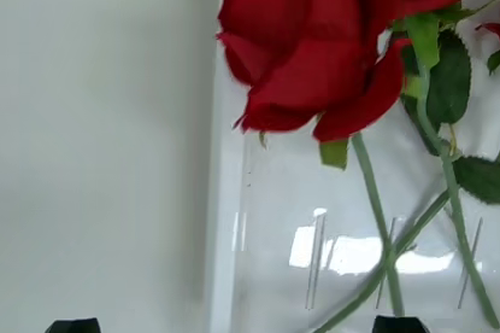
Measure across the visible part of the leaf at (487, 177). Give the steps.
Real size ≈ 2.4 cm
Edge pixels: (482, 201), (492, 161)
Apparent size = √((492 − 482)² + (201 − 161)²) = 41 px
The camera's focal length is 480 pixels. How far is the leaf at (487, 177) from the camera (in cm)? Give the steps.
Depth = focal length × real size ÷ apparent size = 480 × 2.4 ÷ 41 = 28.1 cm
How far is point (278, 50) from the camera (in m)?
0.188
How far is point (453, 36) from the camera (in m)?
0.256
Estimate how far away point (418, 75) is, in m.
0.260
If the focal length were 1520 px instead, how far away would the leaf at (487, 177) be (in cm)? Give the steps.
Depth = focal length × real size ÷ apparent size = 1520 × 2.4 ÷ 41 = 89.0 cm
